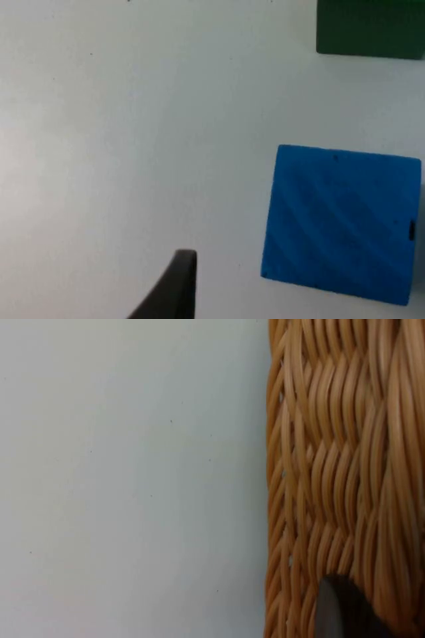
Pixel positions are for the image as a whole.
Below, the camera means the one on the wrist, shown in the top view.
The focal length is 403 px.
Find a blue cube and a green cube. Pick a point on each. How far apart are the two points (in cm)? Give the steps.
Blue cube: pixel (342, 223), depth ≈ 14.5 cm
Green cube: pixel (368, 30), depth ≈ 19.1 cm
Offset across the image ≈ 8.8 cm
Depth offset = 19.1 − 14.5 = 4.6 cm
Straight-line distance = √(offset across the image² + depth offset²) = √(8.8² + 4.6²) = 9.9 cm
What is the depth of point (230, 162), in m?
0.217
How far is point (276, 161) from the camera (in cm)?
15.7
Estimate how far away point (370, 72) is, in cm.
20.9
